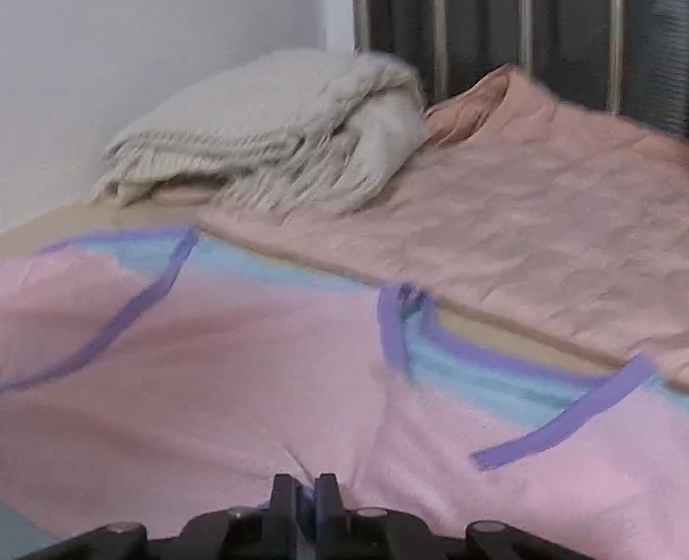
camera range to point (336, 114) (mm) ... 485
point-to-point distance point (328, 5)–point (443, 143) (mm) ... 421
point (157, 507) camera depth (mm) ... 172
